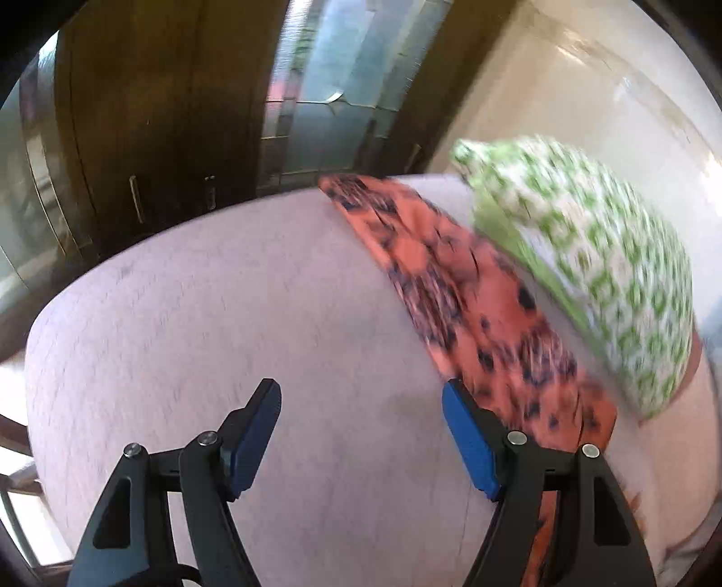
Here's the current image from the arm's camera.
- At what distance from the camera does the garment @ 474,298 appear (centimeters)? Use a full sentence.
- Along the camera's viewing axis, the garment @ 474,298 is 23.3 cm out.
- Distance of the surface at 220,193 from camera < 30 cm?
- No
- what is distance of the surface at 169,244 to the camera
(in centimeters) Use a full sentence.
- In this image, the depth of the surface at 169,244 is roughly 17.8 cm.
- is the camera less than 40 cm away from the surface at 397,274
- Yes
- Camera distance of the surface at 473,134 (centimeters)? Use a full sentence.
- From the lens, the surface at 473,134 is about 72.5 cm away.
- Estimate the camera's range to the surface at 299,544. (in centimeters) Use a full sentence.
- The scene depth at the surface at 299,544 is 10.5 cm.
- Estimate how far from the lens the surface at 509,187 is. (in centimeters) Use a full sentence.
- In camera coordinates, the surface at 509,187 has a depth of 24.8 cm.
